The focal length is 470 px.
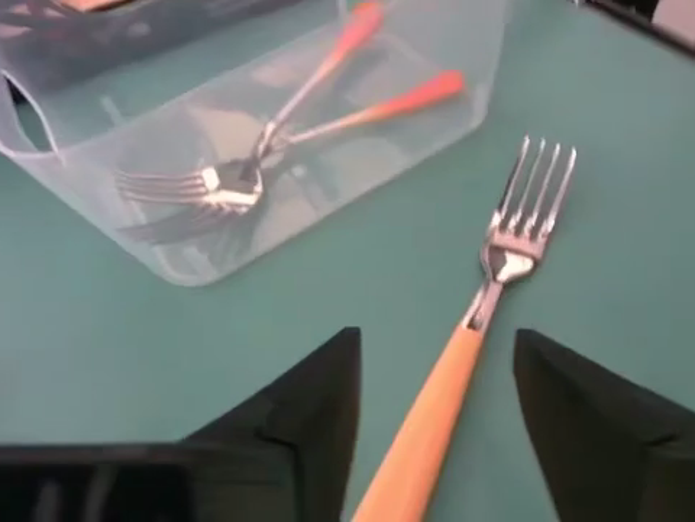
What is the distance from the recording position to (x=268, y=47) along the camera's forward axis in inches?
11.27

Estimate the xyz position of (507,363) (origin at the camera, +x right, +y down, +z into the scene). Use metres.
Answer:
(0.053, 0.034, 0.151)

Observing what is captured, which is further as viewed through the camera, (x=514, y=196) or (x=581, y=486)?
(x=514, y=196)

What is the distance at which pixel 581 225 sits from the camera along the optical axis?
176 mm

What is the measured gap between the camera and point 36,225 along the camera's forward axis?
0.762 feet

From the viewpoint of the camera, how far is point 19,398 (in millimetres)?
180

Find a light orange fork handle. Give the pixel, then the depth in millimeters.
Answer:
[436,418], 140 millimeters

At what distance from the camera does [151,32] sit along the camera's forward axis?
0.294 metres

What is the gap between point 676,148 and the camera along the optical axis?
18.9 centimetres

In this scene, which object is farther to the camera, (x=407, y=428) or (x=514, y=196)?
(x=514, y=196)

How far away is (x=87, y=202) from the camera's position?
15.8cm

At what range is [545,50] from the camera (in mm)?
246

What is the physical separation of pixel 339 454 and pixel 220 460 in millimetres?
48

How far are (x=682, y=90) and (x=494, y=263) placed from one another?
0.139m

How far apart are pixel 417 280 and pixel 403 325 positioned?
0.020m

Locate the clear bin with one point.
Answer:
(220,132)

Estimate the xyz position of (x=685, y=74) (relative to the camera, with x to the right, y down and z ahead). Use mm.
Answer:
(168, -93, 215)

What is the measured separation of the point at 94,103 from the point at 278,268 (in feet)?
0.575
